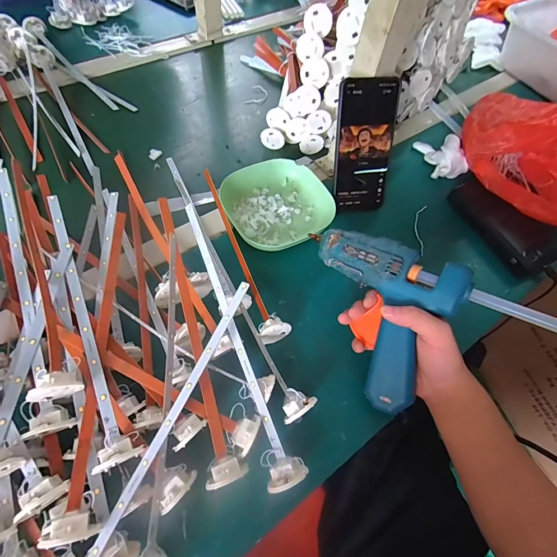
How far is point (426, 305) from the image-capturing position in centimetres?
31.0

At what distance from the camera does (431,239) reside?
0.462 meters

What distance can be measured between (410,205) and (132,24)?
2.468ft

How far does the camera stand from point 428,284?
0.318 meters

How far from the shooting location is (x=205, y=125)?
1.864 feet

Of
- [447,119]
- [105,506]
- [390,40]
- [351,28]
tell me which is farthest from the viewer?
[447,119]

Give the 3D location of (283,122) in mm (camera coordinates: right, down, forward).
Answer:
(8, -248, 514)

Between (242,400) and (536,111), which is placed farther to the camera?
(536,111)

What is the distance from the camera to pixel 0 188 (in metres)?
0.354

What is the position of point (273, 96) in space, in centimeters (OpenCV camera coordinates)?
(-1.0, -34.7, 61.6)

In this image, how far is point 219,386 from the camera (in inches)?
12.55

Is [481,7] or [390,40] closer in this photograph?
[390,40]

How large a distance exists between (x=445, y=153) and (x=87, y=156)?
0.553 meters

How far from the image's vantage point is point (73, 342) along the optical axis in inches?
11.84

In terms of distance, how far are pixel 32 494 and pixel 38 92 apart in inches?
24.85

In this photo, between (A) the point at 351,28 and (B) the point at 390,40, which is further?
(A) the point at 351,28

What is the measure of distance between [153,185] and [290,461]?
1.335ft

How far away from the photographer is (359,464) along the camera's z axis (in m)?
0.455

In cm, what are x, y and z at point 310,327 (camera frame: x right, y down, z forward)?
(3.8, 5.8, 38.1)

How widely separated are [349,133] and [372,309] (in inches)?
9.13

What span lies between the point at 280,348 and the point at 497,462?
0.235 m

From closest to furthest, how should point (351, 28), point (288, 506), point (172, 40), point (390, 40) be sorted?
point (288, 506) → point (390, 40) → point (351, 28) → point (172, 40)

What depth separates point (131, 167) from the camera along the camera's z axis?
0.493 metres
